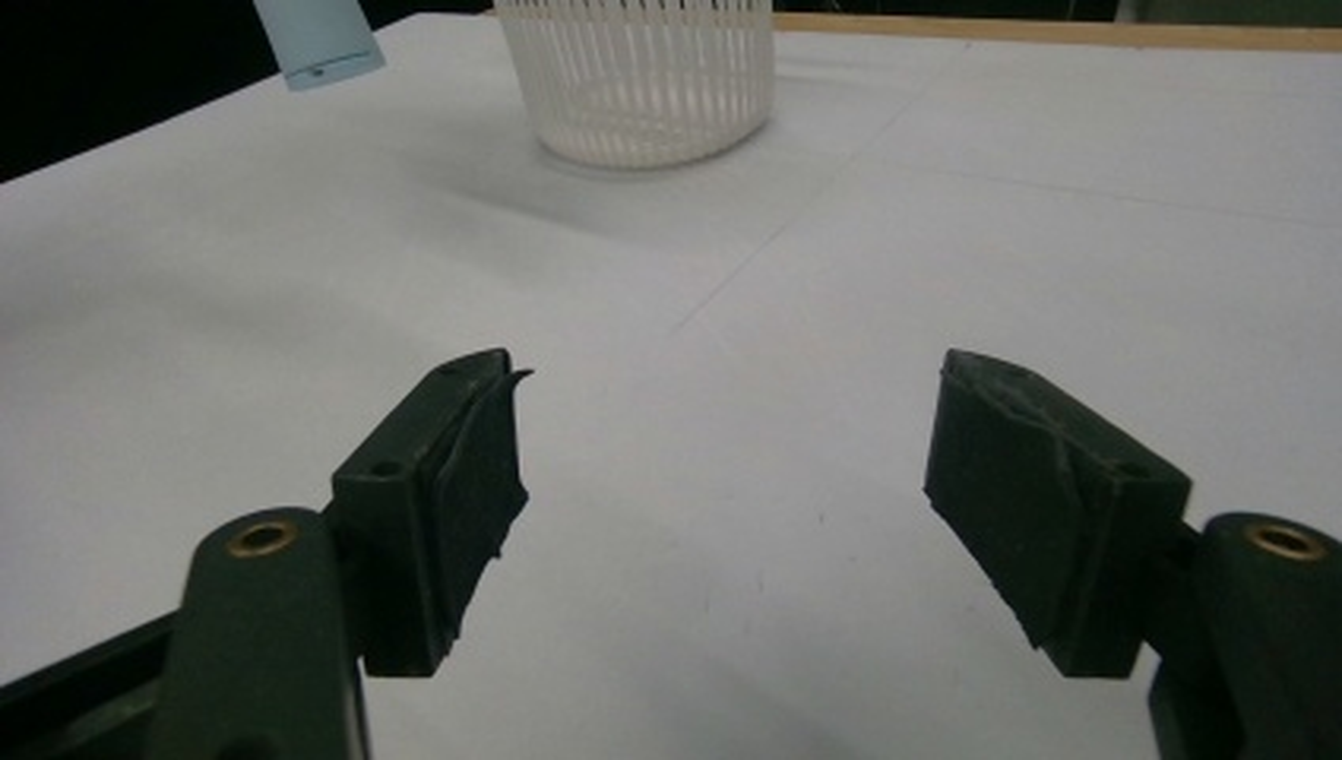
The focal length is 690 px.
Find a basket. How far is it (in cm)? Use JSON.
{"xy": [650, 80], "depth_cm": 28.5}
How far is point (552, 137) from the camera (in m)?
0.333
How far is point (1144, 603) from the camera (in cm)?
7.1
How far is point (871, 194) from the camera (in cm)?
27.1
